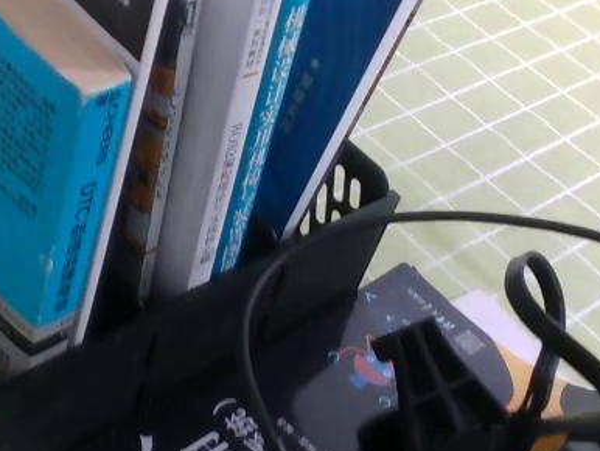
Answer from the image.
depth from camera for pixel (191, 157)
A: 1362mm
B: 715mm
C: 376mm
C
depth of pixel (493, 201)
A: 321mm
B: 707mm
B
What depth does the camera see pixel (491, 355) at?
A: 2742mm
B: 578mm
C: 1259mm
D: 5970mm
B
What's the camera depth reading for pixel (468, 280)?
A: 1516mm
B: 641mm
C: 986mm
B
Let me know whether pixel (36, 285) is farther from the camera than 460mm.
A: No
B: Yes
A
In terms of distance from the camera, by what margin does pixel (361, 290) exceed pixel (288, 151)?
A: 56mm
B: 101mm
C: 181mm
B
